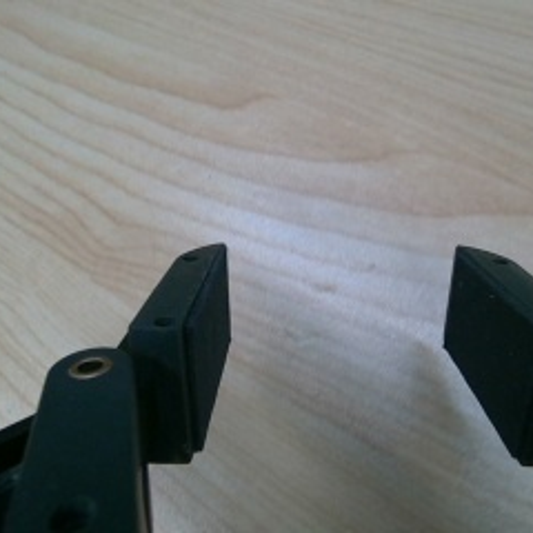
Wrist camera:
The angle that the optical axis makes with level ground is 61°.
